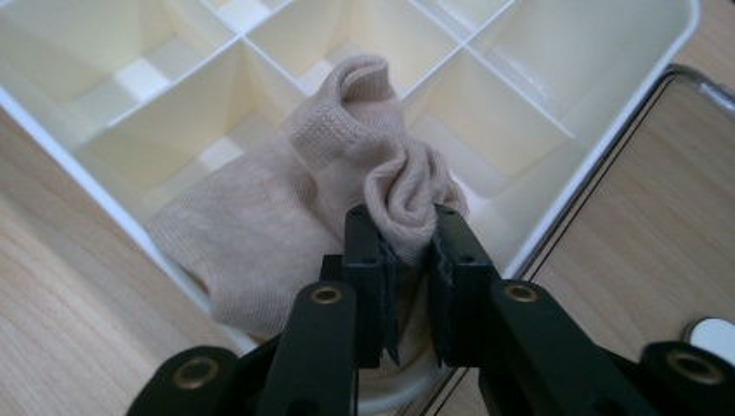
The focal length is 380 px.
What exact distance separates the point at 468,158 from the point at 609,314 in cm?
10.0

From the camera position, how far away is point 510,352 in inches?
2.29

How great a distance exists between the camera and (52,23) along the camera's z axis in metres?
0.140

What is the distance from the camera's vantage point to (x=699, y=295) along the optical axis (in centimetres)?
18.8

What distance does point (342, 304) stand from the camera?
0.064 metres

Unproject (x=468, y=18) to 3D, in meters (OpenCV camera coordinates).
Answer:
(0.057, -0.106, 0.210)

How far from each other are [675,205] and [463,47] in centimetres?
15.0

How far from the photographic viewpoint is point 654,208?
0.654 ft

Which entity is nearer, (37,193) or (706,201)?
(37,193)

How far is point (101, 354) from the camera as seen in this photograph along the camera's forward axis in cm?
14.2

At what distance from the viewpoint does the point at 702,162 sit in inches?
8.38

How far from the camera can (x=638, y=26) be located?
0.513 feet

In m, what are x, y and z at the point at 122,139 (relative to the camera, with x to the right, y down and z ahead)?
(-0.082, -0.023, 0.125)

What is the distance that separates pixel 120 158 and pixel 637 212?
239 millimetres

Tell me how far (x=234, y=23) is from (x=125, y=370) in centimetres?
16.5

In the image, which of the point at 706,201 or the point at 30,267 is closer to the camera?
the point at 30,267

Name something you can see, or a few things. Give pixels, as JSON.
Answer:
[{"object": "beige sock", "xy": [295, 226]}]
